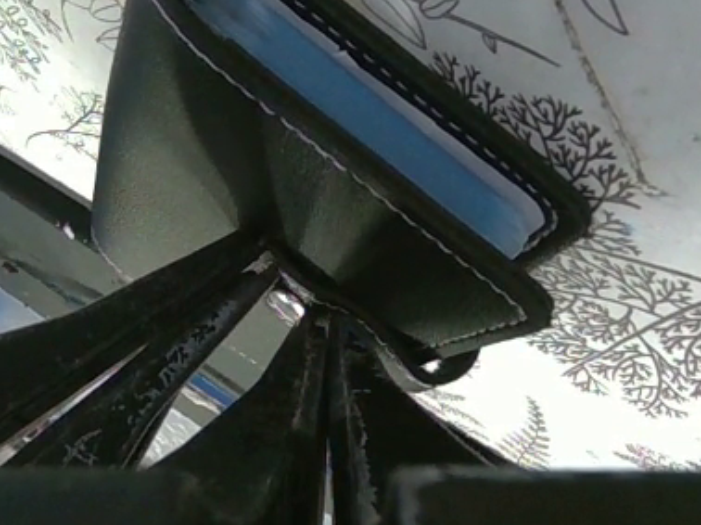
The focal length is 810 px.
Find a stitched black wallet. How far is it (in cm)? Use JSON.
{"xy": [284, 130], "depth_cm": 11.6}
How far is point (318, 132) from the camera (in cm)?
11.4
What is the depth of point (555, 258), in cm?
12.5
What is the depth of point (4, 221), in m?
0.295
